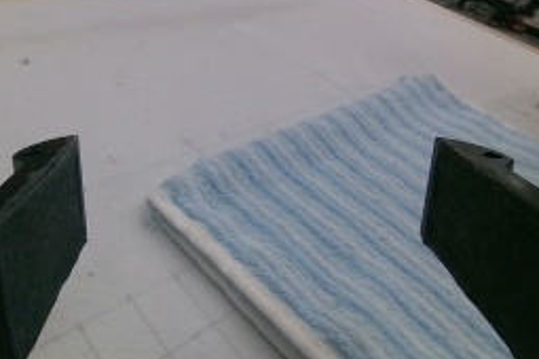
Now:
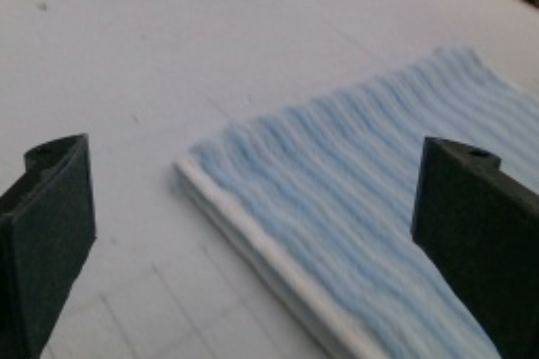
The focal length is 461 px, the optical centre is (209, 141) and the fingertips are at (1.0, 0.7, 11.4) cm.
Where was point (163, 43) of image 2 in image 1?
[139, 88]
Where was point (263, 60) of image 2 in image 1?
[233, 98]
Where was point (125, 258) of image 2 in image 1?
[101, 289]
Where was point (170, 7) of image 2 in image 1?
[146, 54]
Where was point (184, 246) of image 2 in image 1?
[157, 275]
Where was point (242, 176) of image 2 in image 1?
[211, 206]
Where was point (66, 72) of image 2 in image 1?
[47, 121]
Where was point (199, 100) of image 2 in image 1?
[172, 138]
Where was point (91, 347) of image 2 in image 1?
out of view
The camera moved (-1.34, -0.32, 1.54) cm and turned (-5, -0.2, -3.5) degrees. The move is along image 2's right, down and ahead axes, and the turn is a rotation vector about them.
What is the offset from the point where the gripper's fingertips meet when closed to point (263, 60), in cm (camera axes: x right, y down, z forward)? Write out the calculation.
Match in image 1: (233, 98)
Lens distortion: small
Without the rotation = (233, 98) rotated by (5, 0.2, 3.5) degrees = (239, 59)
Parallax in x = 239 - 263 = -24 px
Pixels from centre = 239 - 209 = 30 px
Depth = (focal length · move right - pixels from centre · move ahead) / parallax = (461 · (-1.34) - 30 · 1.54) / (-24) = (-617.74 - 46.2) / (-24) = -663.94 / (-24) = 27.7 cm
Right of the camera = (x - centre x) · depth / focal length = (263 - 209) · 27.7 / 461 = 3.2 cm
Down from the camera = (y - centre y) · depth / focal length = (60 - 141) · 27.7 / 461 = -4.9 cm
From the fingertips = (right, down, depth) - fingertips = (3.2, -4.9, 27.7) - (1.0, 0.7, 11.4) = (2.2, -5.6, 16.3) cm
Between the fingers? no
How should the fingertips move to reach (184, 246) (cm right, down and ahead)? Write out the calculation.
Match in image 1: (157, 275)
Lens distortion: small
Without the rotation = (157, 275) rotated by (5, 0.2, 3.5) degrees = (153, 229)
Parallax in x = 153 - 184 = -31 px
Pixels from centre = 153 - 209 = -56 px
Depth = (focal length · move right - pixels from centre · move ahead) / parallax = (461 · (-1.34) - (-56) · 1.54) / (-31) = (-617.74 - (-86.24)) / (-31) = -531.5 / (-31) = 17.1 cm
Right of the camera = (x - centre x) · depth / focal length = (184 - 209) · 17.1 / 461 = -0.9 cm
Down from the camera = (y - centre y) · depth / focal length = (246 - 141) · 17.1 / 461 = 3.9 cm
From the fingertips = (right, down, depth) - fingertips = (-0.9, 3.9, 17.1) - (1.0, 0.7, 11.4) = (-1.9, 3.2, 5.7) cm
Between the fingers? no
